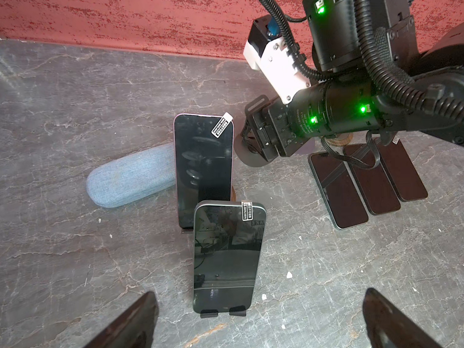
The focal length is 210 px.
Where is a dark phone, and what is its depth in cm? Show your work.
Pixel: (202, 151)
Opposite edges: (176, 171), (231, 171)
Size in pixels = 231 - 176 = 55 px
Actual size ≈ 6.9 cm
Distance from the camera = focal length · actual size / size in pixels = 210 · 6.9 / 55 = 26.3 cm
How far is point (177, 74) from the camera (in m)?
0.46
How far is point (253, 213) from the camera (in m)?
0.20
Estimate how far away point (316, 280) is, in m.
0.32
